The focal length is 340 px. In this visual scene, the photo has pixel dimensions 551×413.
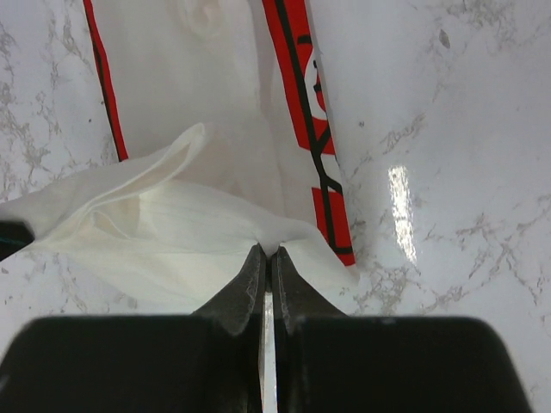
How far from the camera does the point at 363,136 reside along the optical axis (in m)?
0.27

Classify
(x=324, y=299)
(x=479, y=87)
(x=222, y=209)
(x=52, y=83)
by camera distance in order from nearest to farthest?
(x=324, y=299) < (x=222, y=209) < (x=479, y=87) < (x=52, y=83)

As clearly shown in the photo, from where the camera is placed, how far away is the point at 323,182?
0.895 ft

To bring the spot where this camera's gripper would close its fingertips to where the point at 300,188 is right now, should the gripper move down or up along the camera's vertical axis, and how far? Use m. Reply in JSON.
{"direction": "up", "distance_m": 0.036}

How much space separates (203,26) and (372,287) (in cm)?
26.1

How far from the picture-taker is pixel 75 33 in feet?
0.99

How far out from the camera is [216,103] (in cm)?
28.5

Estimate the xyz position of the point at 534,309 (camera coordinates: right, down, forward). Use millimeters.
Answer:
(206, 81, 264)

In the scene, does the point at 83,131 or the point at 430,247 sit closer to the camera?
the point at 430,247

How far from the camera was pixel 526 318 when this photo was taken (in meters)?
0.27

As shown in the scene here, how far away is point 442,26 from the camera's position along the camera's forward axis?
237 millimetres

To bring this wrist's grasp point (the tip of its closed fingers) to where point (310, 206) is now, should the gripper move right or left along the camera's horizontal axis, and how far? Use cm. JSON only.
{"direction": "right", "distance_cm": 3.2}

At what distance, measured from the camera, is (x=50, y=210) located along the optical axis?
0.20m

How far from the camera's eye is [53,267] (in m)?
0.36

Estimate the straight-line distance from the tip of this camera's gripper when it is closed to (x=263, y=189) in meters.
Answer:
0.13

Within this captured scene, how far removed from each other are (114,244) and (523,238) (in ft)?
0.96

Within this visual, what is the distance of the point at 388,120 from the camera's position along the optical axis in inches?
10.18

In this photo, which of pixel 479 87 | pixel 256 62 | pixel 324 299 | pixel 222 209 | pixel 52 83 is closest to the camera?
pixel 324 299

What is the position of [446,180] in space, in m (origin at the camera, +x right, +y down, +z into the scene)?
(0.133, -0.021, 0.258)

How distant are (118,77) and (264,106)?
13.6cm

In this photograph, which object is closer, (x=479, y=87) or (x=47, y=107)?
(x=479, y=87)

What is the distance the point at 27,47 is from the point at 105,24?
90 millimetres

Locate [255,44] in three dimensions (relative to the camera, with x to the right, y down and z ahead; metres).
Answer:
(-0.015, -0.131, 0.269)

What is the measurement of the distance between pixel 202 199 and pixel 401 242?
0.17 meters

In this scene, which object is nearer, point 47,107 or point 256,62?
point 256,62

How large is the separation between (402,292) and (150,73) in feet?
0.95

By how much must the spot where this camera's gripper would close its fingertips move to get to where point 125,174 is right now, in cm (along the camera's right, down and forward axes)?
(-8.1, -3.9, 3.7)
